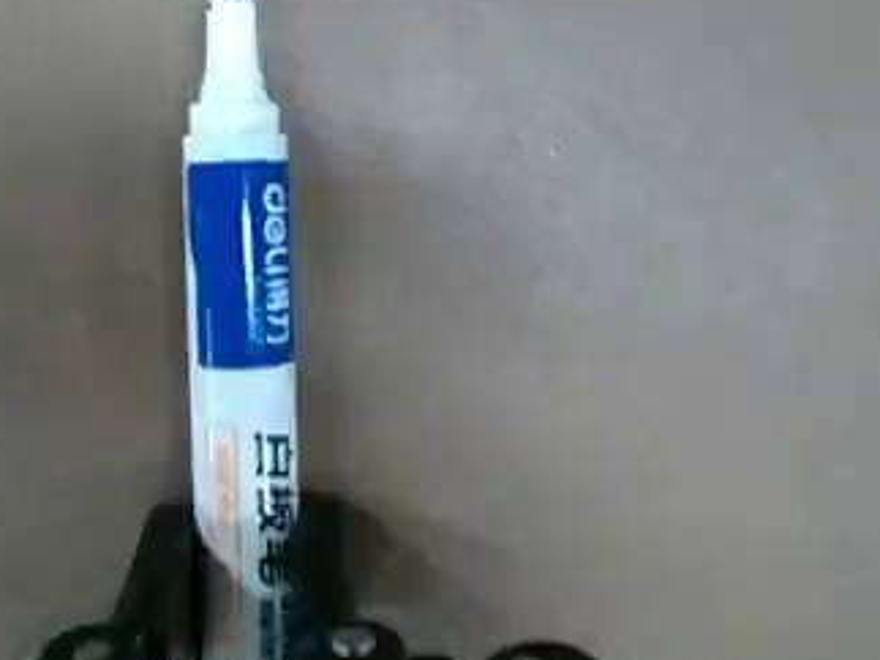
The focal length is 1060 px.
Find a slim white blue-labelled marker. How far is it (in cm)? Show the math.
Location: (235, 148)
Edges: (192, 391), (295, 388)
Size in the image = √((295 - 192)² + (391 - 388)²) = 103 px
True size ≈ 1.4 cm
Distance from the camera = focal length · true size / size in the image = 1060 · 1.4 / 103 = 14.4 cm
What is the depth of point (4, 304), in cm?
15.5
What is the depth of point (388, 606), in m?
0.155
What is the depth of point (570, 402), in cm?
15.5
